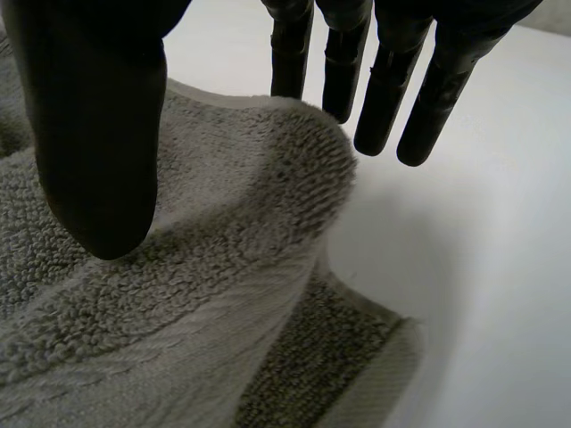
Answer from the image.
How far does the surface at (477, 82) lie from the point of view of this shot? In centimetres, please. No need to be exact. Along the camera's viewing axis, the surface at (477, 82) is 40 centimetres out.
